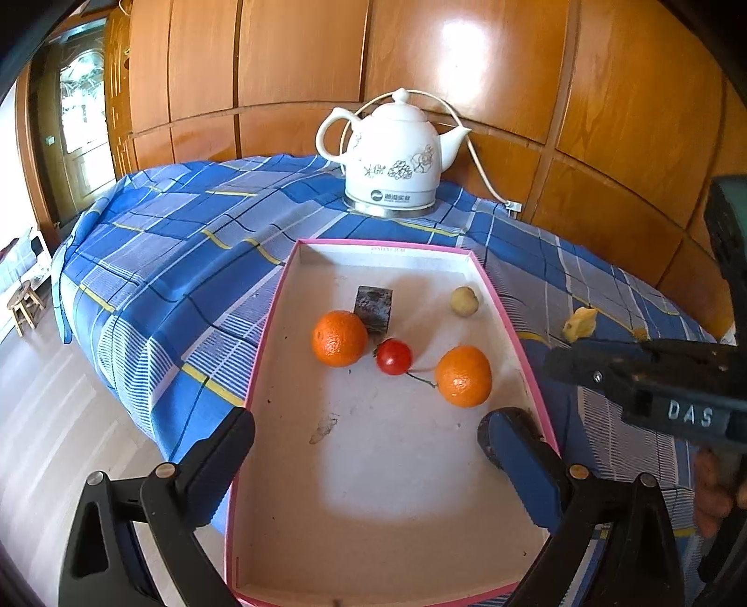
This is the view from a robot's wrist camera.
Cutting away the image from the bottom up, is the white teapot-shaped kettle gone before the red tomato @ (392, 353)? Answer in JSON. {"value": "no"}
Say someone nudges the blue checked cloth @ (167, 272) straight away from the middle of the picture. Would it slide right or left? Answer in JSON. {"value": "left"}
